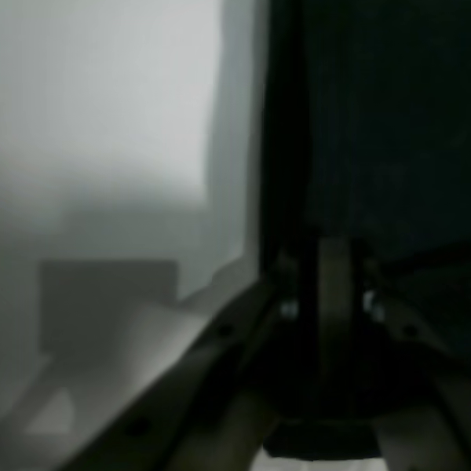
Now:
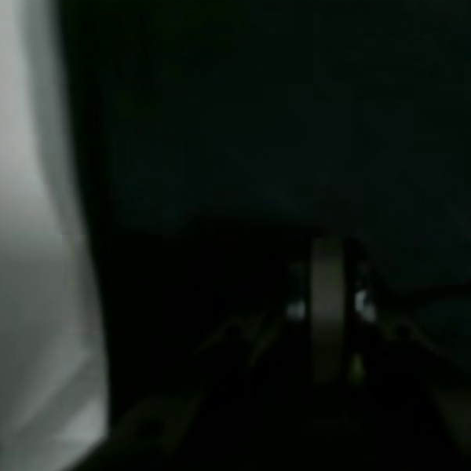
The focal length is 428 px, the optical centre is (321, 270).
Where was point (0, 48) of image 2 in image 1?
[183, 32]
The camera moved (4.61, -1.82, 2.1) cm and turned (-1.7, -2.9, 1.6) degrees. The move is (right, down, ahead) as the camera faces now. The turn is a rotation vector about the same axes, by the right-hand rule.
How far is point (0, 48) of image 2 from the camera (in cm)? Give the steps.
Match in image 1: (183, 32)
Lens distortion: too large to triangulate
Depth by eye ≈ 11.1 cm
